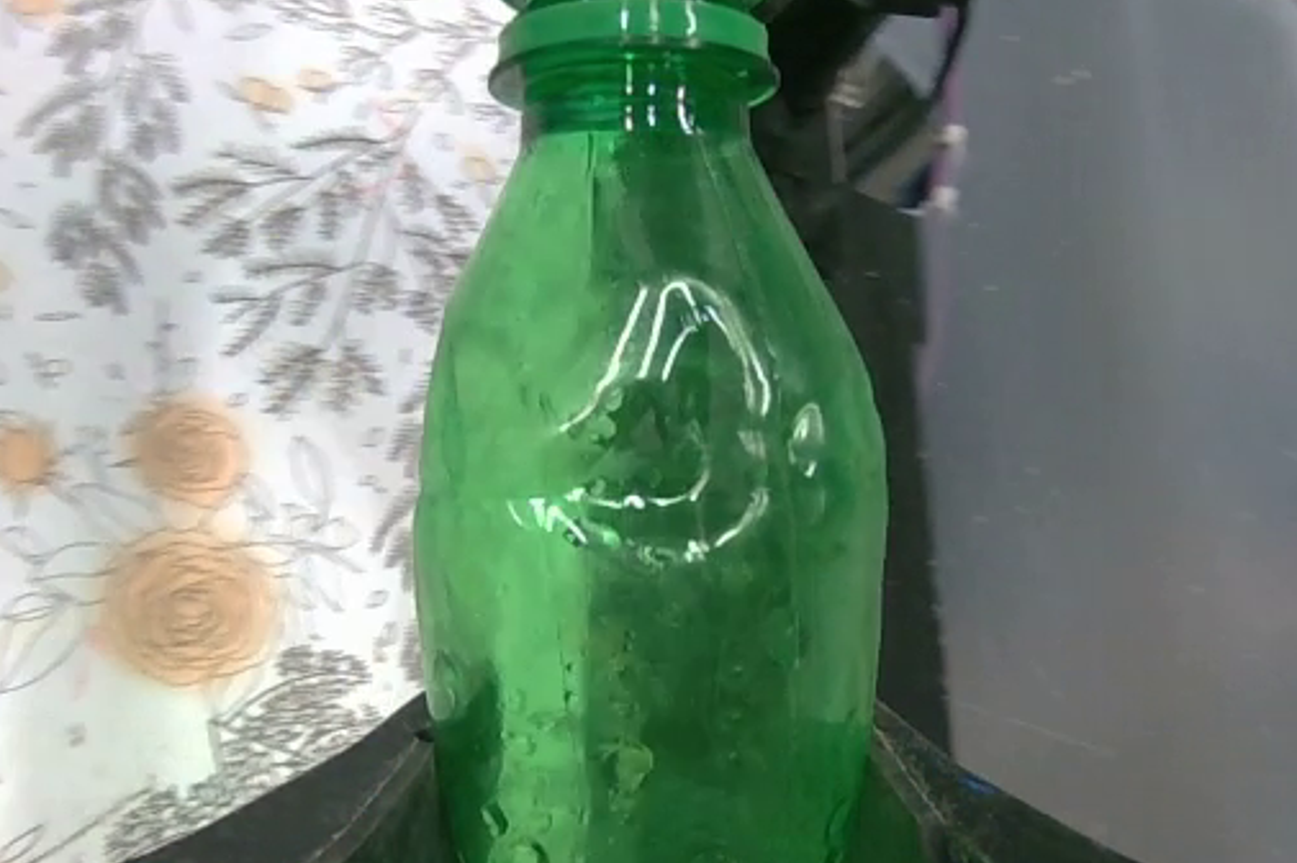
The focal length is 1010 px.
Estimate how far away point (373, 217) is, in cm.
30.8
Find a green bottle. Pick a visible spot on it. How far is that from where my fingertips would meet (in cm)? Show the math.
Where the fingertips would meet: at (661, 699), depth ~ 14.9 cm
Green bottle: at (653, 504), depth ~ 9.6 cm
Forward = object depth - fingertip depth = 9.6 - 14.9 = -5.3 cm
Right of the fingertips ~ 0.0 cm
Down from the fingertips ~ -2.5 cm
Distance = sqrt(forward**2 + right**2 + down**2) = sqrt((-5.3)**2 + 0.0**2 + (-2.5)**2) = 5.9 cm
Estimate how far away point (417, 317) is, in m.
0.30
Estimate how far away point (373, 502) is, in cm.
28.2
